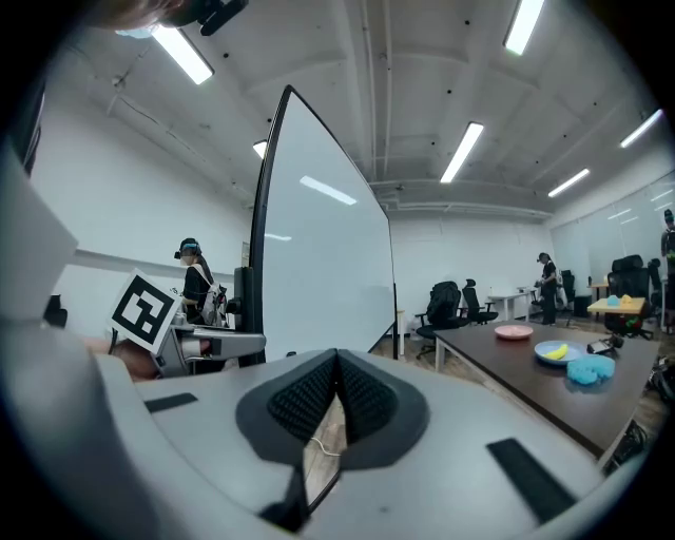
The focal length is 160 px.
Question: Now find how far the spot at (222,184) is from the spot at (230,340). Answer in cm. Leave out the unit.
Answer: 337.3

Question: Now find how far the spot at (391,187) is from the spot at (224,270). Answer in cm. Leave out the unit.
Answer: 365.8

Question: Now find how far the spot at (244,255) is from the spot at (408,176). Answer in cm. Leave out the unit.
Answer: 398.6

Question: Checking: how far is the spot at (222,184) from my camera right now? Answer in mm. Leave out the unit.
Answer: 2294

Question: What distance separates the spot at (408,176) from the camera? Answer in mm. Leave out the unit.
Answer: 3090

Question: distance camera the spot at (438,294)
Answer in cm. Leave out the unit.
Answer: 219.1

